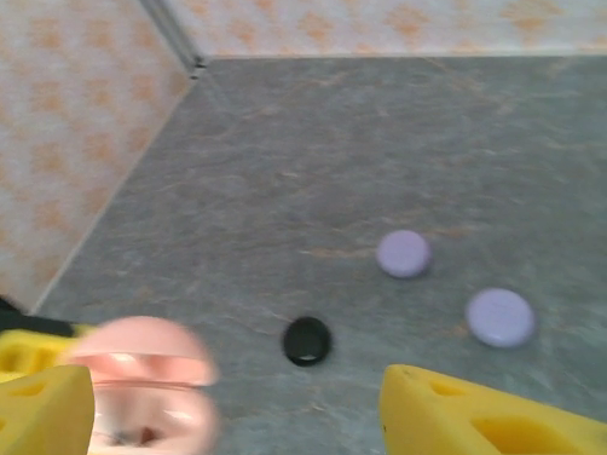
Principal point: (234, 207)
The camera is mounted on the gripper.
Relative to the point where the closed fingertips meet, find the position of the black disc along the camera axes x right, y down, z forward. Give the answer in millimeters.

[69, 93, 364]

